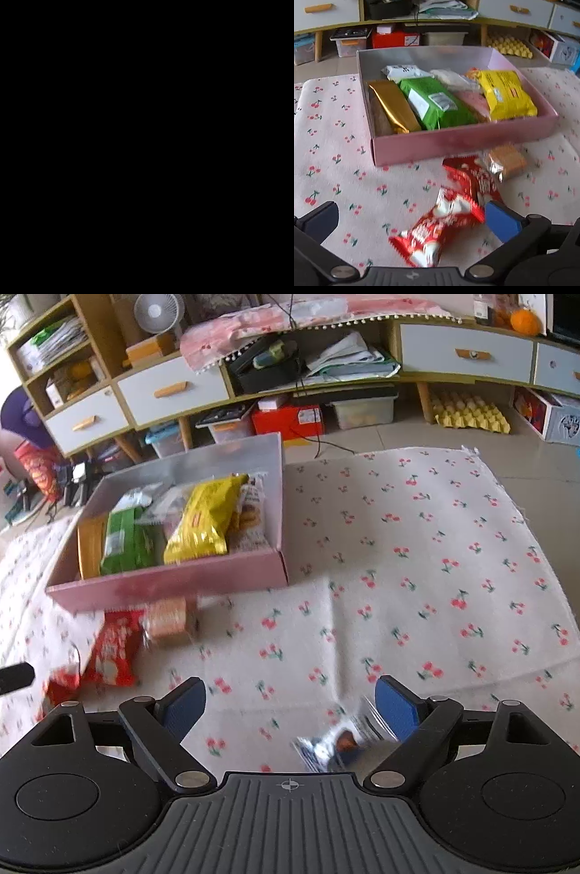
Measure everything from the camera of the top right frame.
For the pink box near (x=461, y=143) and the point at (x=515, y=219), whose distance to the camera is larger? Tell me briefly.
The pink box near (x=461, y=143) is farther.
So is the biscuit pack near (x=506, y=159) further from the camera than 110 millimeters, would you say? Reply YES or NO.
YES
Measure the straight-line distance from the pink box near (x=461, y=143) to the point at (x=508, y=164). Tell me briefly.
Around 59 millimeters, point to point.
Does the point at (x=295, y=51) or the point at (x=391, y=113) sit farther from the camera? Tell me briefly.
the point at (x=295, y=51)
